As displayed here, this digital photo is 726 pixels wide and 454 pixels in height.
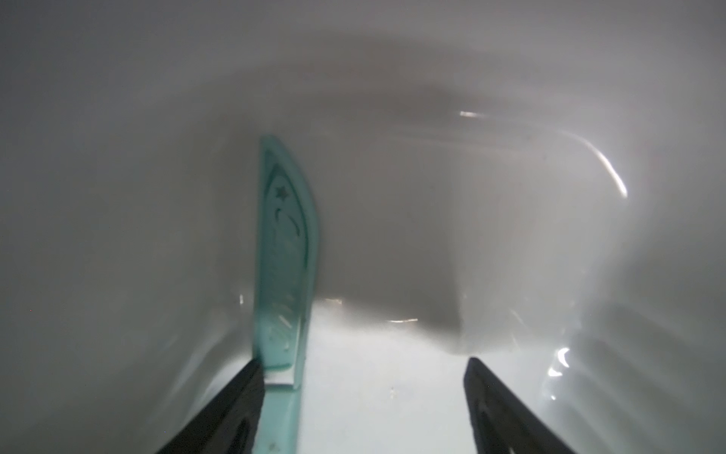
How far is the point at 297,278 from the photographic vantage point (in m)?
0.089

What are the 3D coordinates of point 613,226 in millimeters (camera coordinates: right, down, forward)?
(81, 0, 82)

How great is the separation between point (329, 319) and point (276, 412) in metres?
0.047

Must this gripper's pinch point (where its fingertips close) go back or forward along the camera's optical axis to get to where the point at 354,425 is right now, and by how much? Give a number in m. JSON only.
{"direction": "forward", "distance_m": 0.018}

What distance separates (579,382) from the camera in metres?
0.109

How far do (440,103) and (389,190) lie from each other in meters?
0.027

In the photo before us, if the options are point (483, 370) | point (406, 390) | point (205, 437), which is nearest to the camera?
point (205, 437)

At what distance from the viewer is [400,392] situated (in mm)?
108

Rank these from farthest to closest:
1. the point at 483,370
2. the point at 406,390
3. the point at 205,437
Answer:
1. the point at 406,390
2. the point at 483,370
3. the point at 205,437

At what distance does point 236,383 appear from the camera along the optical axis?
0.080 meters

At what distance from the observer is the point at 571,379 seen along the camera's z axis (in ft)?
0.357

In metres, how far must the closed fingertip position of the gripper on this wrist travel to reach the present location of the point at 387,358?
0.012

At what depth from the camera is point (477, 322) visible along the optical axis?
98 mm

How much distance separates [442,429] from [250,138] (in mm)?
138

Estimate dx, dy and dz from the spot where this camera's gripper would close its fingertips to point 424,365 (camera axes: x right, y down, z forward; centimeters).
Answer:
(2.5, 0.3, 0.9)

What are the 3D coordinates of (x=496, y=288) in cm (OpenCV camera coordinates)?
(4.9, 2.1, 9.3)

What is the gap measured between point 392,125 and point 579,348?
0.112 m

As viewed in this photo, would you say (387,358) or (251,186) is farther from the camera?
(387,358)

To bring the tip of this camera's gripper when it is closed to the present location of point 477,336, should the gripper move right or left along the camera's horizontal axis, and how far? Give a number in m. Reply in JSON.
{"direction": "right", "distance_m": 0.045}

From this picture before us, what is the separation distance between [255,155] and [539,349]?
12.6cm

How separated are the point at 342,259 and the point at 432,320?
0.042 metres

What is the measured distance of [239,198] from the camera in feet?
0.262

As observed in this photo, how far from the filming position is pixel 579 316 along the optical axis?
0.320 feet

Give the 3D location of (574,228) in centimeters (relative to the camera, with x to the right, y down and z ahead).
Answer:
(6.9, 0.0, 8.3)

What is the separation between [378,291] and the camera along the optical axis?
0.302 ft

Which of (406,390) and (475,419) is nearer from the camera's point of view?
(475,419)
